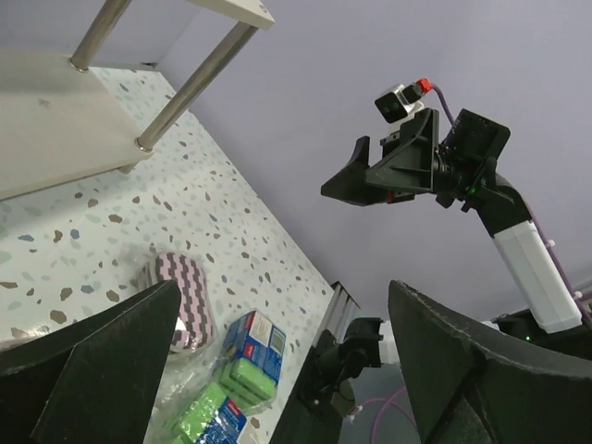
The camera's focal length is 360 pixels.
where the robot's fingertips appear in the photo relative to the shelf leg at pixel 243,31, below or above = below
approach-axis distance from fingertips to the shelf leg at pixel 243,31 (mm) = 418
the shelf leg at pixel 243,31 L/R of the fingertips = left
